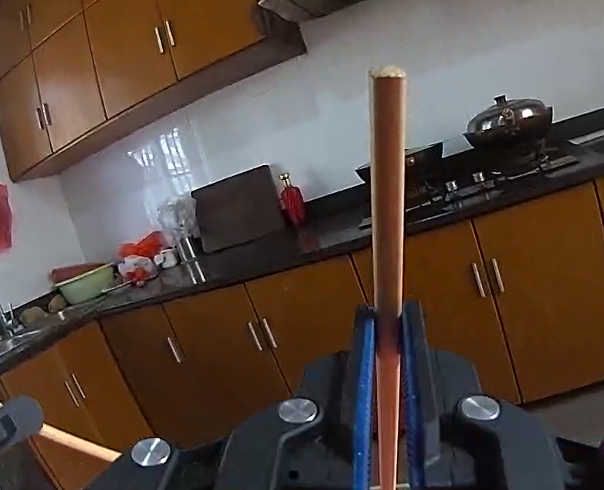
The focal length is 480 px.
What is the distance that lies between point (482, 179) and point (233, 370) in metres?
1.098

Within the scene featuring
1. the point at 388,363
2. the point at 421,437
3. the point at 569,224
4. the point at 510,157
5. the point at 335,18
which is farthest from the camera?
the point at 335,18

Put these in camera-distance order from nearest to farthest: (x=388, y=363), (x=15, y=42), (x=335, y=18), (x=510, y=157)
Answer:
(x=388, y=363) → (x=510, y=157) → (x=335, y=18) → (x=15, y=42)

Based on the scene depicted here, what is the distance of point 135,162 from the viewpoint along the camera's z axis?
7.633 ft

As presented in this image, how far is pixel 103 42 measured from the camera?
1.792 metres

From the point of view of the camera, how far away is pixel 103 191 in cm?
244.7

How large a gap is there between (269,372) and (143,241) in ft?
3.447

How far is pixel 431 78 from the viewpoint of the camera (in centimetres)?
175.7

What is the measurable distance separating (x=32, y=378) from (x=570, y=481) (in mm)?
1842

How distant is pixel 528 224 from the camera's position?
125.0cm

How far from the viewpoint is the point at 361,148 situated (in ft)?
6.299

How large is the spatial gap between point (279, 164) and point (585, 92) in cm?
132.3

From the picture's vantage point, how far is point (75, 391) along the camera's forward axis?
1667 mm

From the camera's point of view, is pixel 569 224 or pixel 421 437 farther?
pixel 569 224

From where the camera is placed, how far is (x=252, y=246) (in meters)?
1.967

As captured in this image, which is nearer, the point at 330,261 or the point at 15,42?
the point at 330,261

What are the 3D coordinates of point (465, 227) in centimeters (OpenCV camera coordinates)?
(46.6, -4.8, 131.3)

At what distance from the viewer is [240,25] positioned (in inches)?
62.13

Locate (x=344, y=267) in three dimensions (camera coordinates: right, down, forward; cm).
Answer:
(12.8, 6.8, 145.7)

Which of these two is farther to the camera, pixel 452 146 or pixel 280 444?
pixel 452 146

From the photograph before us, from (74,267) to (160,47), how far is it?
1.223 metres

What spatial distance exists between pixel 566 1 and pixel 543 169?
2.677ft

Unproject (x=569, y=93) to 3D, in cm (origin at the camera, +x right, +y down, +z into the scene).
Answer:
(103.5, -58.6, 158.5)
